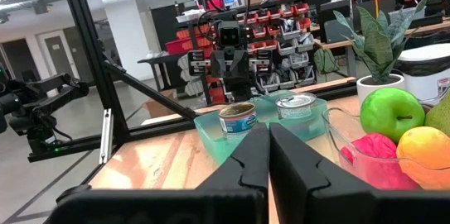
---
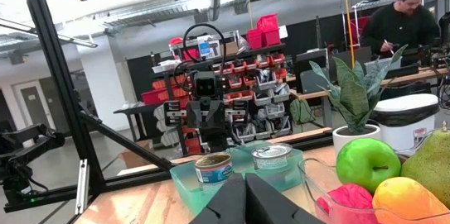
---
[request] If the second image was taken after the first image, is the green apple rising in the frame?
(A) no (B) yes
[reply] (A)
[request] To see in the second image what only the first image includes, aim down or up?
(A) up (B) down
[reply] (B)
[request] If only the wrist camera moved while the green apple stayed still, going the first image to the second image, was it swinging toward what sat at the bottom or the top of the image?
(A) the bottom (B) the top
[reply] (B)
